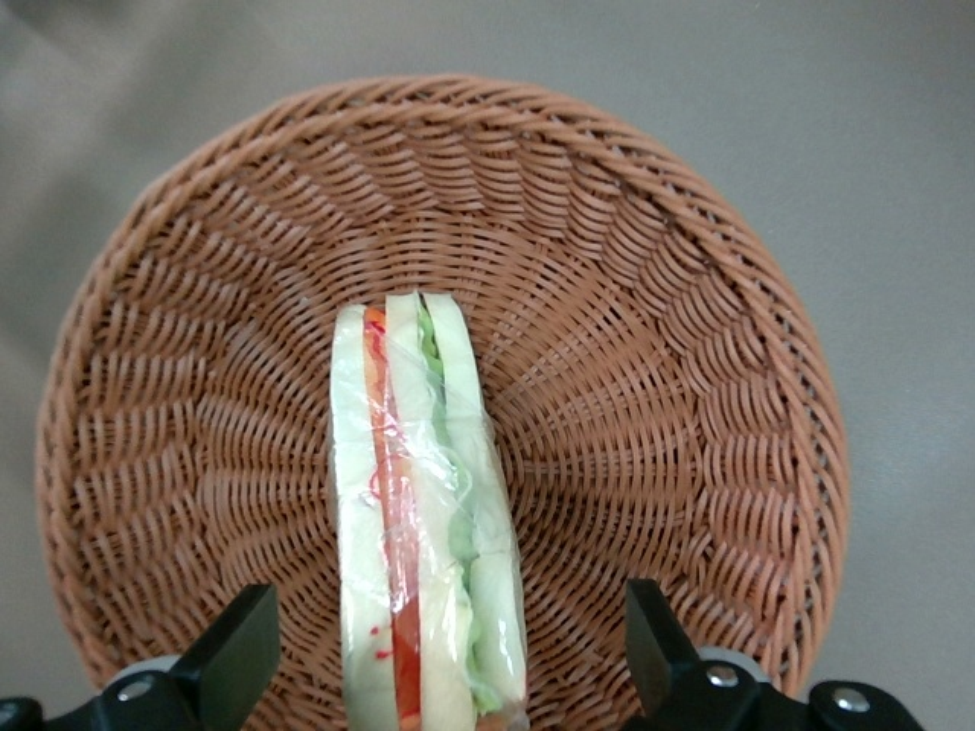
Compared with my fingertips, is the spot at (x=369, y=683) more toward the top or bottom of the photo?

bottom

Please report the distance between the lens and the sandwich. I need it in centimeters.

16.1 cm

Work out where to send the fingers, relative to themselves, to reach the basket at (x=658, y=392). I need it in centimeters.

right: 8.1 cm / up: 3.1 cm / forward: 8.6 cm

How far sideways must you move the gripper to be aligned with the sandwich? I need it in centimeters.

left: 0.5 cm

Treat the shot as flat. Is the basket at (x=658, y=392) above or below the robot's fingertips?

above

